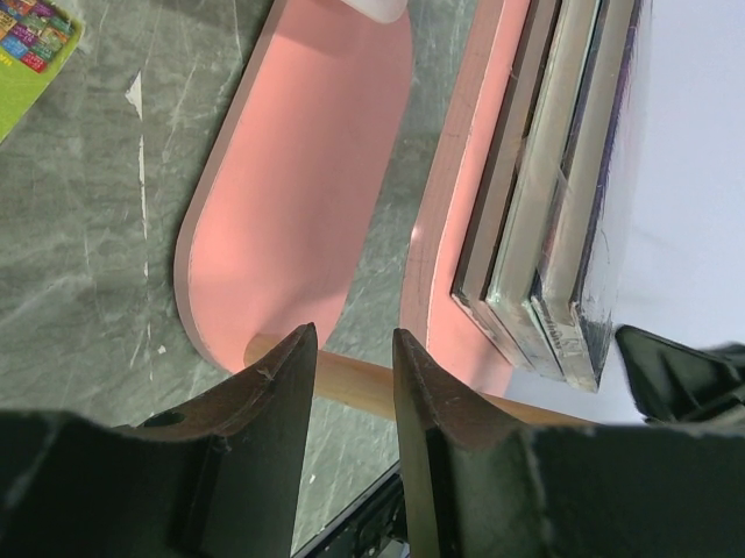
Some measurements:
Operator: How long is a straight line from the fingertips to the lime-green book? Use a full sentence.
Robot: Distance from the claw tips to the lime-green book is estimated at 18.8 centimeters.
